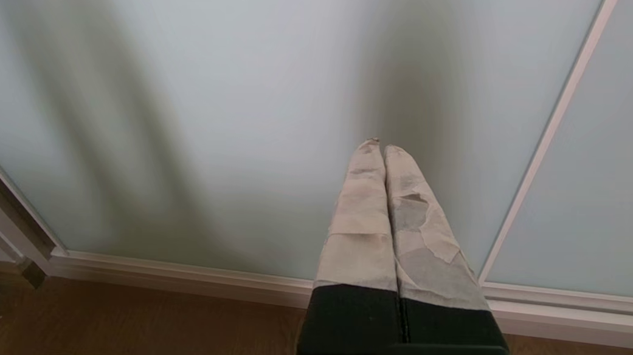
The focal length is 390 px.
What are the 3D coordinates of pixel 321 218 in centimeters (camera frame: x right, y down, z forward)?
(0.9, 6.6, 64.0)

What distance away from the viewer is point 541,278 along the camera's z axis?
66.9cm

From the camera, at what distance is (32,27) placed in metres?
0.47

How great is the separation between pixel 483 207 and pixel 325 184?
0.23 m

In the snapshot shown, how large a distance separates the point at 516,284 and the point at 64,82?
778 millimetres

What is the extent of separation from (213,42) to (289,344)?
0.58 meters

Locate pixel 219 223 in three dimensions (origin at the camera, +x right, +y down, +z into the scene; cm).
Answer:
(-16.7, 7.9, 70.0)

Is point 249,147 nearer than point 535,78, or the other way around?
point 535,78

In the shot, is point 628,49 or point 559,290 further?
point 559,290

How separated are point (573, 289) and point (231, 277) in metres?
0.65

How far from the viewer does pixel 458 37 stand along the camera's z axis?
38.7cm

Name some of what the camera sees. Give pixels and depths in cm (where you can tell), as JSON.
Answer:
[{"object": "silver frame strip", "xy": [556, 121], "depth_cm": 43.6}, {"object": "bottom track", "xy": [197, 276], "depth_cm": 83.7}, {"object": "glass", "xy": [228, 77]}]

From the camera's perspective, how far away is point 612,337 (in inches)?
28.87

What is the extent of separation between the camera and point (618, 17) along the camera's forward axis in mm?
346

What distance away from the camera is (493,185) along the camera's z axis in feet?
1.72

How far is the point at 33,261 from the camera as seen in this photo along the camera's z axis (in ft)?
2.88

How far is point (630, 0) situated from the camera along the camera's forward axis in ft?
1.10

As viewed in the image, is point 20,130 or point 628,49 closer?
point 628,49
